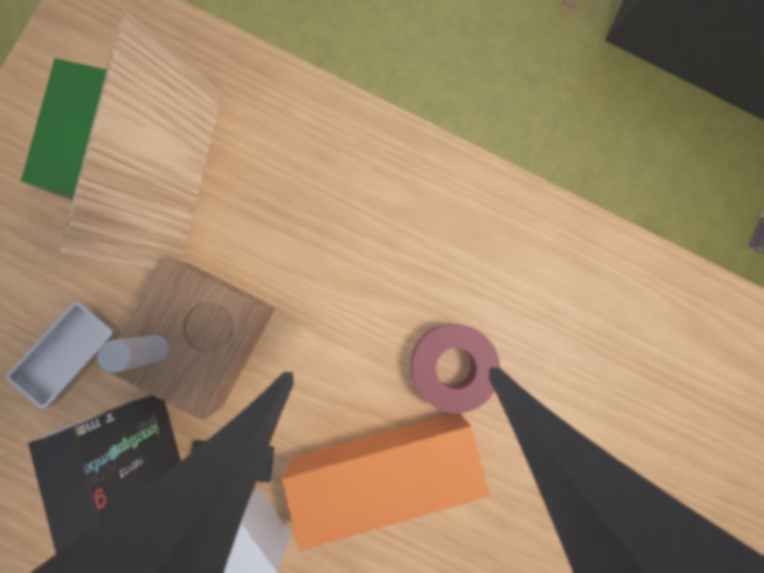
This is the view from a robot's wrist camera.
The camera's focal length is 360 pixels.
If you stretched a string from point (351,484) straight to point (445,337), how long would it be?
4.9 inches

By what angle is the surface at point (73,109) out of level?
0°

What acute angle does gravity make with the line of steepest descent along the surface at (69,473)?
90°

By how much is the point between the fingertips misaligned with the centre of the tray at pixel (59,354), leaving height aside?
9.7 inches

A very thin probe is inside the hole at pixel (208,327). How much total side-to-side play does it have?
1.4 inches

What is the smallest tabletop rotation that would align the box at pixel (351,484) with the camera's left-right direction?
14°

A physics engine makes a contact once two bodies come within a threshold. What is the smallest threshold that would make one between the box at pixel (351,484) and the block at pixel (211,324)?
2.7 inches

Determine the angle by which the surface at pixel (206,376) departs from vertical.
90°

